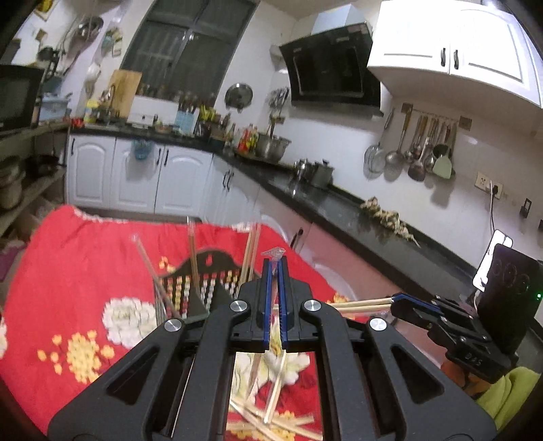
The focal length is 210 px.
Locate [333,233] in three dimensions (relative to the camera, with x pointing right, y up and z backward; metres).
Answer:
(0.187, -0.053, -0.612)

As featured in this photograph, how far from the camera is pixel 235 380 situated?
242mm

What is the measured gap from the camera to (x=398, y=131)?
0.940 m

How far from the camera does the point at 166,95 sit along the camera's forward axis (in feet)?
5.394

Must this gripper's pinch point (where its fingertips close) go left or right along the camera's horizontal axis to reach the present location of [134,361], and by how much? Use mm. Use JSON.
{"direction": "left", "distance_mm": 43}

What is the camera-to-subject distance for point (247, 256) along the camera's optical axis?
34.5 cm

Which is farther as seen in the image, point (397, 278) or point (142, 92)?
point (142, 92)

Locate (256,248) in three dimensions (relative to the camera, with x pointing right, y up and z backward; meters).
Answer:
(-0.026, -0.055, -0.349)

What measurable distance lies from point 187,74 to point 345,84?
1.621 meters

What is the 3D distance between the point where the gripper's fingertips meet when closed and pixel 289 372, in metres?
0.281

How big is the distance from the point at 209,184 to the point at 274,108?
1034 mm

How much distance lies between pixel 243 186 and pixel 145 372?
44.75 inches

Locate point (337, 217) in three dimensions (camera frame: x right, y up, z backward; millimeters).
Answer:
(230, -6, -701)

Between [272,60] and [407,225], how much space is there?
2205 mm

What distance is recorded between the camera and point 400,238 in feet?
2.445

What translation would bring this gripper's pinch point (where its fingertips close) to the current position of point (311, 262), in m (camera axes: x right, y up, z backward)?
(0.137, -0.125, -0.573)

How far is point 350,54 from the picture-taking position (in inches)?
34.95

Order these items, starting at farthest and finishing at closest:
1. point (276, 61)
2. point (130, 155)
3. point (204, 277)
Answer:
point (276, 61)
point (130, 155)
point (204, 277)

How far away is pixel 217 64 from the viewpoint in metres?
1.772

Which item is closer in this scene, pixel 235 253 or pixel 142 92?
pixel 235 253

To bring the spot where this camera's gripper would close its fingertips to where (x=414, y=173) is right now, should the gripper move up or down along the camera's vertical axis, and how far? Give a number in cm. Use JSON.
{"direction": "up", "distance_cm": 25.2}

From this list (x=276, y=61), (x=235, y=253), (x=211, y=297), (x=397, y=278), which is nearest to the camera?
(x=211, y=297)

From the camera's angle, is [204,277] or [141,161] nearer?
[204,277]

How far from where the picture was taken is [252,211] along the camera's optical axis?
105.6 cm

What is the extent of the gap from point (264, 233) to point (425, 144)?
90.7cm

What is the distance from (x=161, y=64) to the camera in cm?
153.0

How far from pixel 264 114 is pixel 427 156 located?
173.2cm
